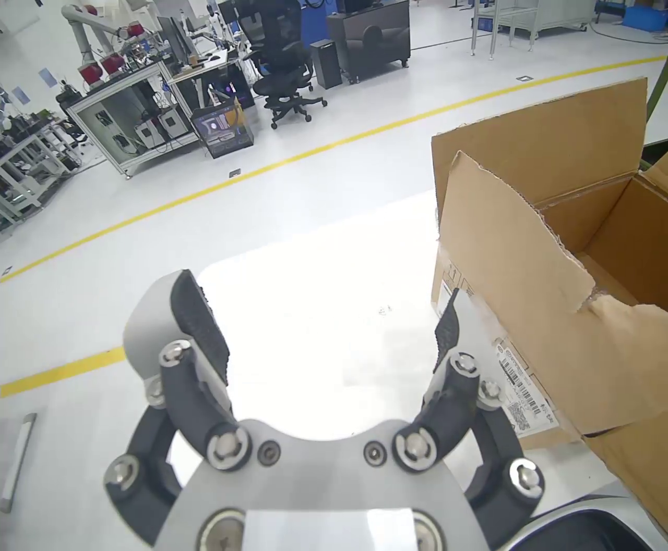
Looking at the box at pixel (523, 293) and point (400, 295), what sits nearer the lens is the box at pixel (523, 293).
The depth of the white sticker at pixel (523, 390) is 0.24 m.
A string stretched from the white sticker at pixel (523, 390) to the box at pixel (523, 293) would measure 0.13 m.
